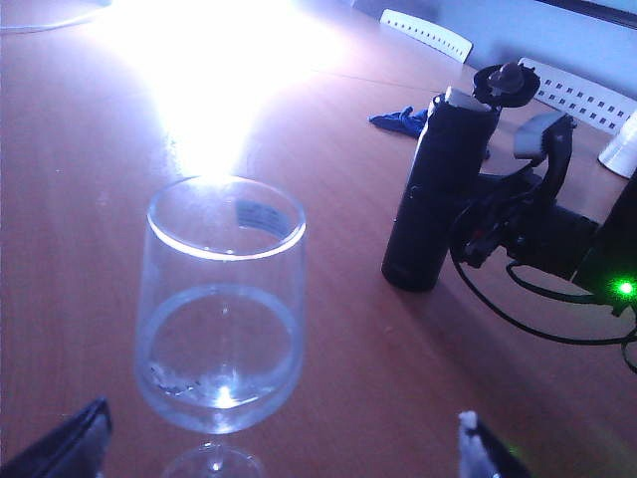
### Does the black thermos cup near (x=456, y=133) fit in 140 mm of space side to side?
Yes

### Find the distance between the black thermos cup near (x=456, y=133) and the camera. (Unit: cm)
38.5 cm

